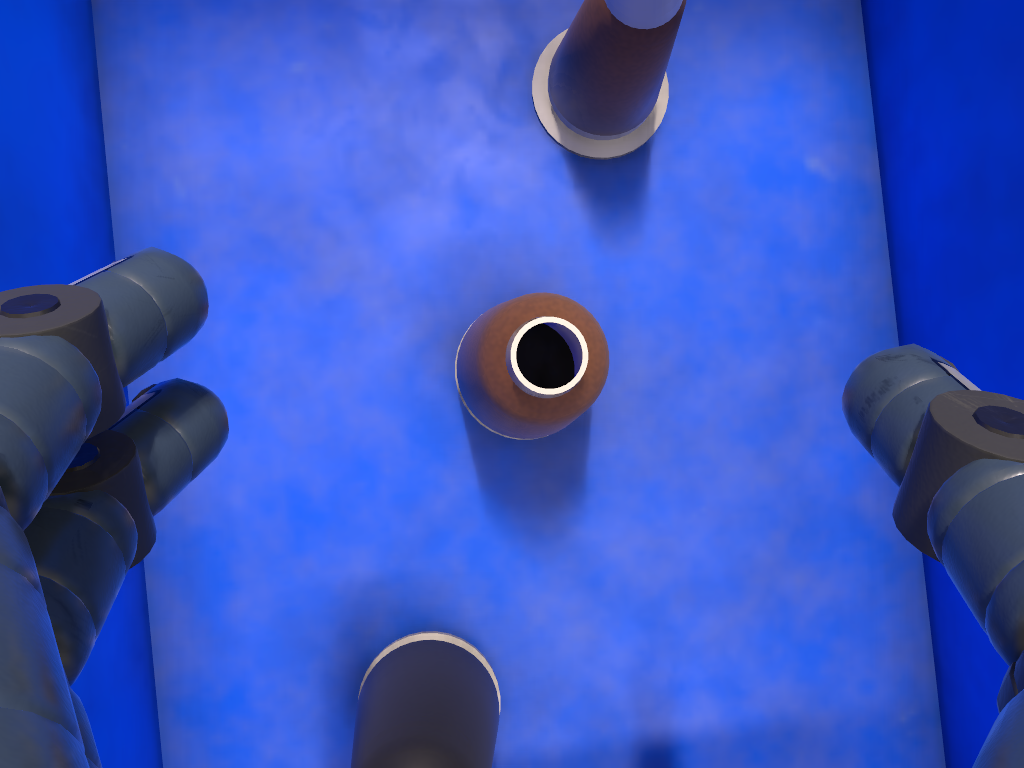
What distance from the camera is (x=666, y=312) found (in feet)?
1.239

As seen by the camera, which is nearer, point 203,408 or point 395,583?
point 203,408

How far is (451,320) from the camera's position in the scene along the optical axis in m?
0.372

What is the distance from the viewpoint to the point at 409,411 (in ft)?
1.213

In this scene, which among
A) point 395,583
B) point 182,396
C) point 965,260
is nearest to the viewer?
point 182,396

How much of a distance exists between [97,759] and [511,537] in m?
0.298

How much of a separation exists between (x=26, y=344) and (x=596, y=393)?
206 mm

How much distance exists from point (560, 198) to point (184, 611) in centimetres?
26.1

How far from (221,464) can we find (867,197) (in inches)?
13.22

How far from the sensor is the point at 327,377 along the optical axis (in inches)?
14.49

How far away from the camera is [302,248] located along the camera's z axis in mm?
369

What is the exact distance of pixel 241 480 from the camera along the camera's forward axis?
0.365m

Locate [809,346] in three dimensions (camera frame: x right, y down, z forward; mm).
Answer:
(145, -18, 381)

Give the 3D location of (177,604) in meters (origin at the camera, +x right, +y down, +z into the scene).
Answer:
(-0.154, 0.102, 0.362)

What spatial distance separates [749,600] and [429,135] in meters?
0.270

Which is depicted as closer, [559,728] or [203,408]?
[203,408]

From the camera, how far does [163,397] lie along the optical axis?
0.126 metres

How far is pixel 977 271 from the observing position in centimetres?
32.0

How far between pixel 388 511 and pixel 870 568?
0.234 m

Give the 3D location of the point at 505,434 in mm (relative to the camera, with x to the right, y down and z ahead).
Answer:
(-3, 23, 350)

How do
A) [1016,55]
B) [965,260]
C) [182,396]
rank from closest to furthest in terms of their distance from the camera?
[182,396]
[1016,55]
[965,260]

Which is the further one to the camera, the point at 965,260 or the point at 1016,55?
the point at 965,260

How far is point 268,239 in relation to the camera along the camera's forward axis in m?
0.368
